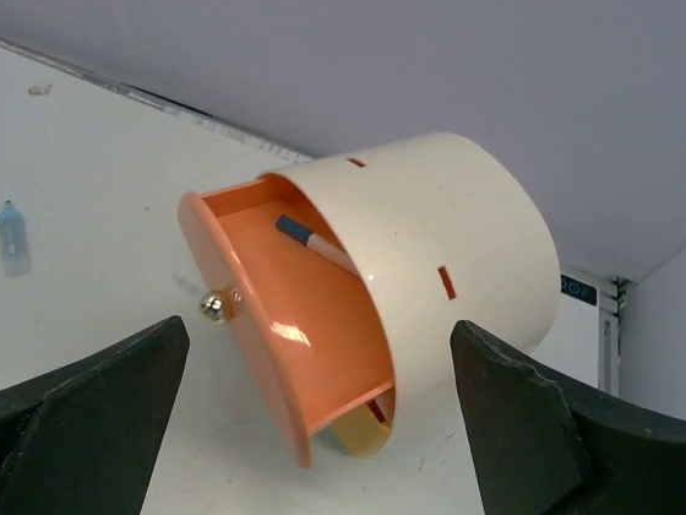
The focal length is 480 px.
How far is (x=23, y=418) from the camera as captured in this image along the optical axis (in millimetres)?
73

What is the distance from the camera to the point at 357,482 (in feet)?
1.491

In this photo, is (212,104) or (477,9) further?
(212,104)

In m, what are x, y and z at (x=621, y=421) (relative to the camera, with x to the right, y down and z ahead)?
(0.044, 0.026, 0.074)

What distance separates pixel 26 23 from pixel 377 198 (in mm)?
698

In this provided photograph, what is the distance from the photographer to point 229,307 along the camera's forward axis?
0.305 metres

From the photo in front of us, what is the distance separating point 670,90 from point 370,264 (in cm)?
42.2

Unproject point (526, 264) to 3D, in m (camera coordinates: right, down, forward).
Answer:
(0.132, 0.005, 0.346)

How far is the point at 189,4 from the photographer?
61.1 cm

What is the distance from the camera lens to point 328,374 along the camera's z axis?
31.8 centimetres

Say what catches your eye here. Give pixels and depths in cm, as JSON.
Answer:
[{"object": "cream cylinder", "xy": [461, 248], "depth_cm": 32.5}, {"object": "yellow drawer", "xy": [328, 332], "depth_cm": 33.9}, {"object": "blue-tipped pen", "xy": [314, 245], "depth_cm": 37.7}]

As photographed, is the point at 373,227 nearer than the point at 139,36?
Yes

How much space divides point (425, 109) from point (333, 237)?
0.303 m

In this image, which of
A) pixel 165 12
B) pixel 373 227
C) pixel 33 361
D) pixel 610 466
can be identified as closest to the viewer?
pixel 610 466

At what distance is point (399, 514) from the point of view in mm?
445

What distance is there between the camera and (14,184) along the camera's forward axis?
574 millimetres

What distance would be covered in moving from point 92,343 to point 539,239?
43.2cm

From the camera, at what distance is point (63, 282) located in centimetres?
51.2
